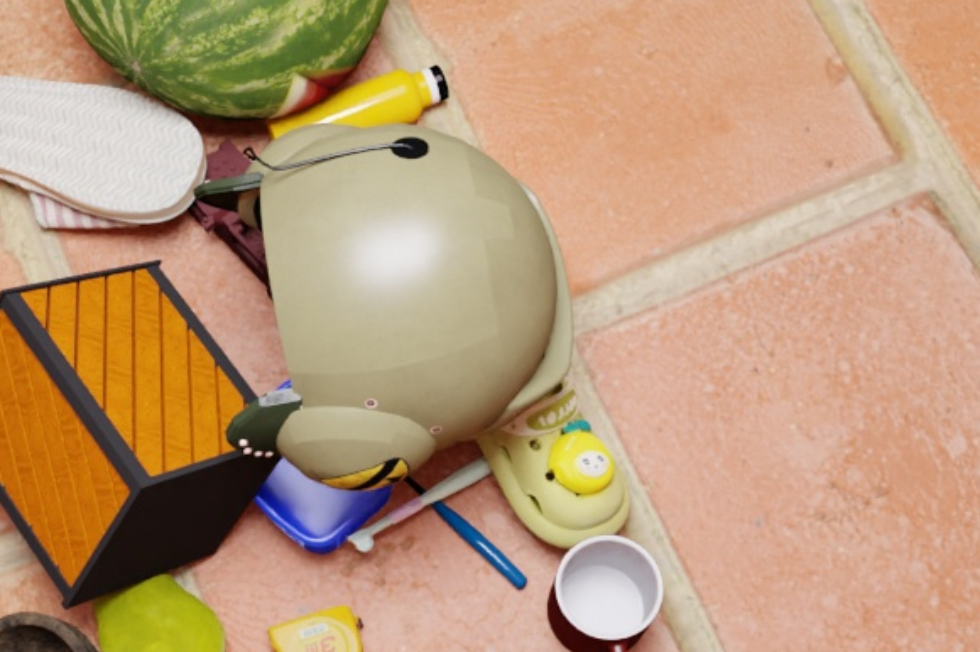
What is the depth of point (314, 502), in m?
1.11
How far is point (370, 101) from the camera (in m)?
1.21
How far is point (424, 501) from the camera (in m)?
1.13
